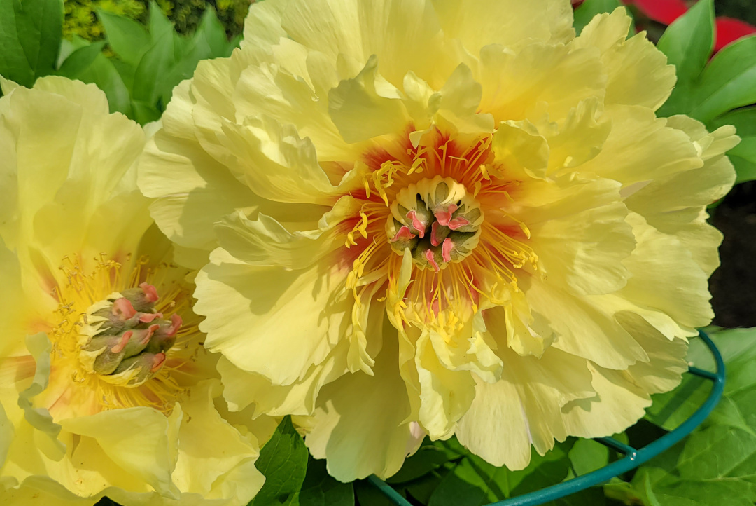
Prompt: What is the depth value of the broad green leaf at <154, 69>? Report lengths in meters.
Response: 0.30 meters

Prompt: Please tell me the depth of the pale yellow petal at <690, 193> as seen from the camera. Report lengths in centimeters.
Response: 25 centimeters

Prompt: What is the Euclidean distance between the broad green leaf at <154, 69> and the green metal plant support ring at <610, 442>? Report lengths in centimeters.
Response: 22 centimeters

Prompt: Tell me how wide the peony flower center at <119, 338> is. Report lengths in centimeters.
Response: 6 centimeters

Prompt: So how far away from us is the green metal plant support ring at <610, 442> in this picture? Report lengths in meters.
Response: 0.27 meters

